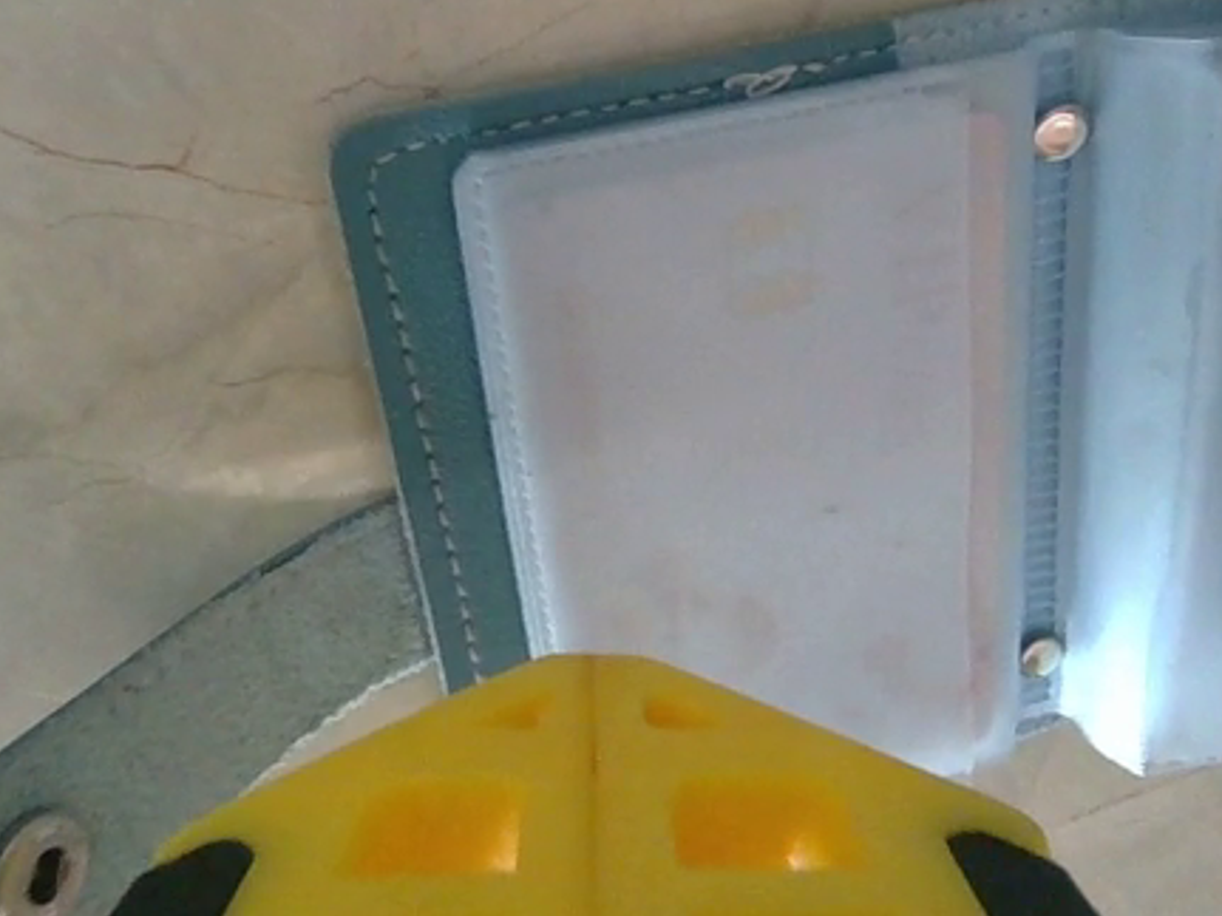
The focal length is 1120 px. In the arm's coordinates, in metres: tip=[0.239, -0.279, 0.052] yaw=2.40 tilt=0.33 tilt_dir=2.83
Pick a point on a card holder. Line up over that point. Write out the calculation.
Card holder: at (418, 321)
Where the gripper would land: (518, 558)
Gap right in the image ≈ -0.009 m
Gap up in the image ≈ 0.027 m
Image right, in the arm's axes = (cos(yaw), sin(yaw)) = (cos(2.40), sin(2.40)) = (-0.737, 0.675)
Image up, in the arm's axes = (-sin(yaw), cos(yaw)) = (-0.675, -0.737)
Move = gap right × image right + gap up × image up = -0.009 × (-0.737, 0.675) + 0.027 × (-0.675, -0.737) = (-0.012, -0.026) m
New position = tip + move = (0.239, -0.279) + (-0.012, -0.026) = (0.227, -0.305) m
Length of the move = √((-0.012)² + (-0.026)²) = 0.029 m
Lined up already (within 0.02 m)? 0.029 ≥ 0.02, so no
